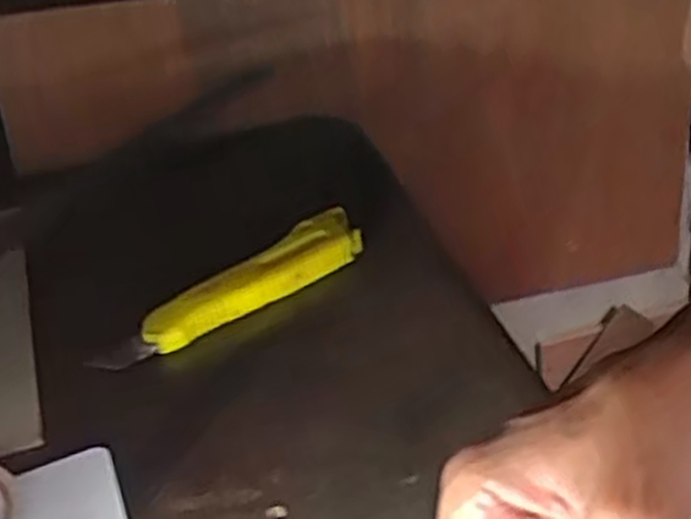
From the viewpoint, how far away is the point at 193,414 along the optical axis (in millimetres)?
406

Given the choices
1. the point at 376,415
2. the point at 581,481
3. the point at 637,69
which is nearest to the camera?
the point at 581,481

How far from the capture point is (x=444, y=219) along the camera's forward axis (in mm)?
1031

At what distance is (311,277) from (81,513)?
180 millimetres

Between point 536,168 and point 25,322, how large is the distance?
0.70 metres

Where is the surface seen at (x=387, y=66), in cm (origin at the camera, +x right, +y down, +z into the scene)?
(4.7, -21.8, 97.2)

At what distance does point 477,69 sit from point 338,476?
71.0 cm

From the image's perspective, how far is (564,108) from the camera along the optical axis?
1000mm

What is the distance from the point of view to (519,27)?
0.98m

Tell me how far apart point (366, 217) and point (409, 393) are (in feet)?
1.33

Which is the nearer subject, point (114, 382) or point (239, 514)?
point (239, 514)

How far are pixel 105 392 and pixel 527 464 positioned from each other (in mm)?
237

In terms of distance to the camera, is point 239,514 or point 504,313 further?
point 504,313

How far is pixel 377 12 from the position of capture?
0.96m

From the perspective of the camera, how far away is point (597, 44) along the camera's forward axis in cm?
99.8

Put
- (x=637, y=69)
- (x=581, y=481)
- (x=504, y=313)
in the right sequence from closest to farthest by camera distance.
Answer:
(x=581, y=481) < (x=637, y=69) < (x=504, y=313)

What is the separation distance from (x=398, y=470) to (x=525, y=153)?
712mm

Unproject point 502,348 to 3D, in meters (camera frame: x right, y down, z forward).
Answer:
(0.079, 0.044, 0.429)

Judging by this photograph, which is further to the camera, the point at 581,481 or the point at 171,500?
the point at 171,500

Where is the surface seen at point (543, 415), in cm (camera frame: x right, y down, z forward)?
(6.3, 5.0, 27.1)

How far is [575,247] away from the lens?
3.709 ft

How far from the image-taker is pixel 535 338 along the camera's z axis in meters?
1.23

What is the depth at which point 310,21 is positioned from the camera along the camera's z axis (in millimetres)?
944
